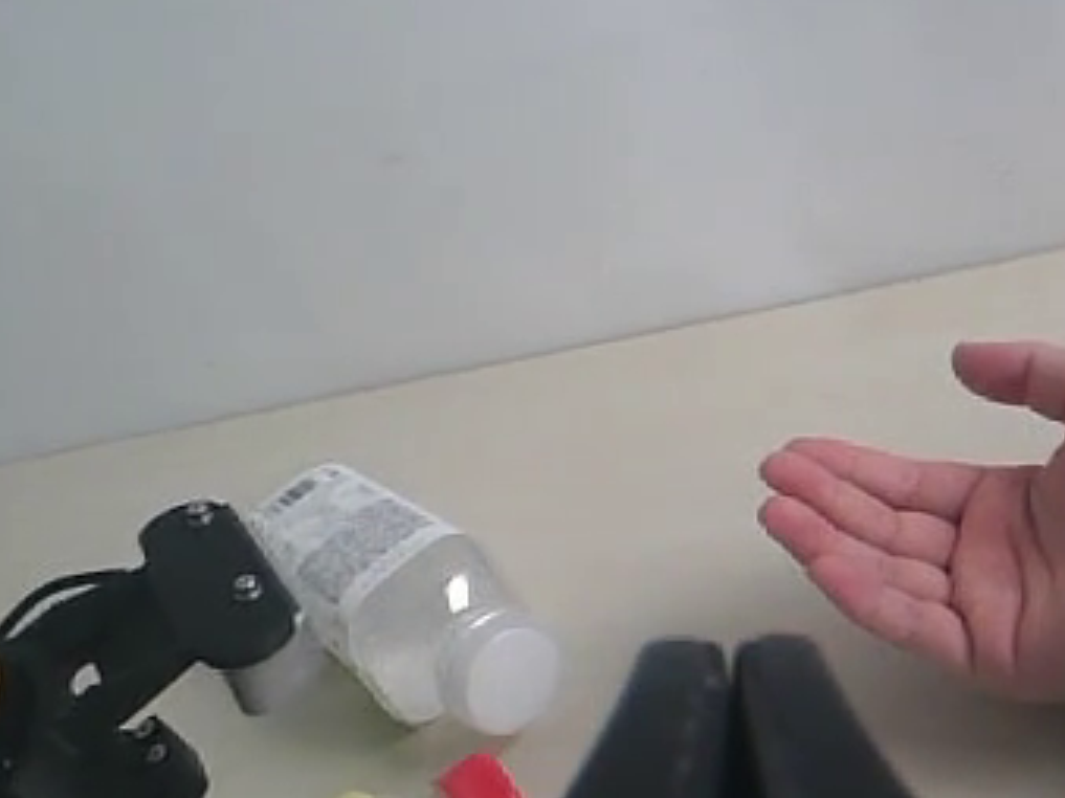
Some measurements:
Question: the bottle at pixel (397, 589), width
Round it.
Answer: 6 cm

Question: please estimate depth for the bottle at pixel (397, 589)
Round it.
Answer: 56 cm

